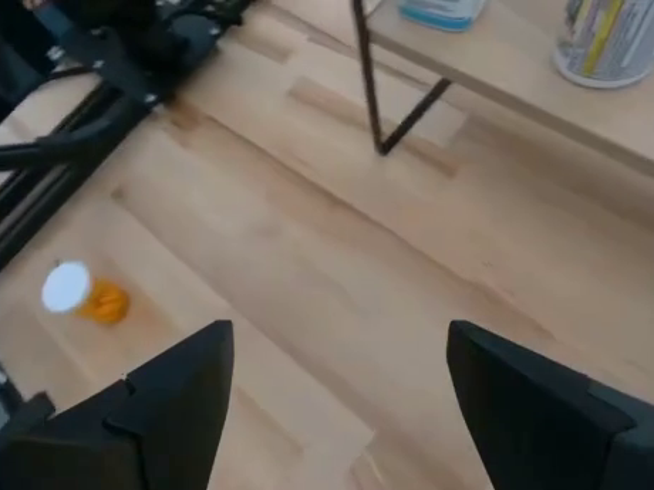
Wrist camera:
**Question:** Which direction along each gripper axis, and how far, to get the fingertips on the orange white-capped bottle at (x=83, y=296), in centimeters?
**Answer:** It's 19.4 cm left, 10.9 cm down and 25.4 cm forward.

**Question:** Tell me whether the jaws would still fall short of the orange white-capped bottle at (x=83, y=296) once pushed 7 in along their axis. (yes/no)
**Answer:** yes

